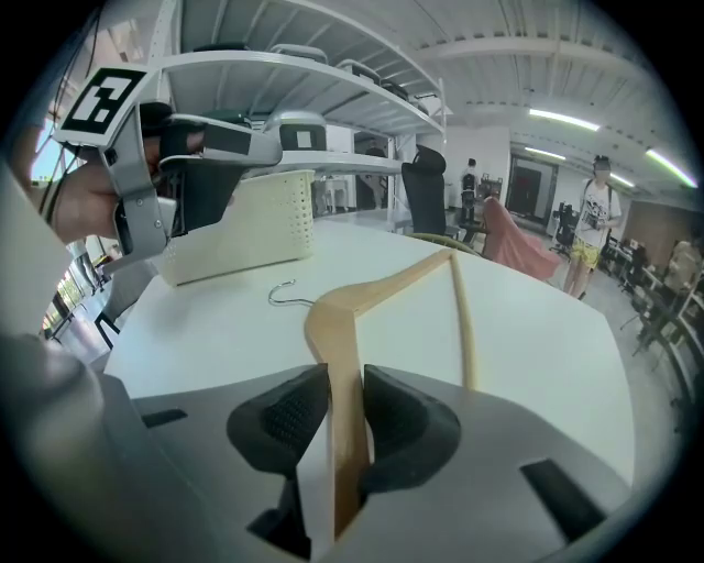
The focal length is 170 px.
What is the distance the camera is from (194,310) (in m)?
0.181

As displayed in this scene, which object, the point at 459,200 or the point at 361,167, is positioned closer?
the point at 361,167

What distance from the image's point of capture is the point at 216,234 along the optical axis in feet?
0.739

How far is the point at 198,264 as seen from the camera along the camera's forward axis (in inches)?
9.35

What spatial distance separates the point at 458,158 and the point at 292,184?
5.136 metres

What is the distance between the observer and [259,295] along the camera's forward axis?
0.683 ft

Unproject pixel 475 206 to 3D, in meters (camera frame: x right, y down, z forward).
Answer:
(3.296, -2.035, 3.463)

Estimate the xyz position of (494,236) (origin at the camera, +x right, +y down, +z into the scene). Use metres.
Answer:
(1.118, -0.365, 1.010)

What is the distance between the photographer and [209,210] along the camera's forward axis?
0.401 ft

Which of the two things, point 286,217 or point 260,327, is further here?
point 286,217

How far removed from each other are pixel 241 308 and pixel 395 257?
0.242m

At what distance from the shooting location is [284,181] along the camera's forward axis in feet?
0.731

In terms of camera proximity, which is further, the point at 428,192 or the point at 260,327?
the point at 428,192

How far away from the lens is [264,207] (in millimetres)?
232

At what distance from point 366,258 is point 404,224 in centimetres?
99.9

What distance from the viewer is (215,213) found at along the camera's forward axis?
129 millimetres

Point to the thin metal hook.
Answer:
[286, 302]

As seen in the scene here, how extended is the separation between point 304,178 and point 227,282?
212mm
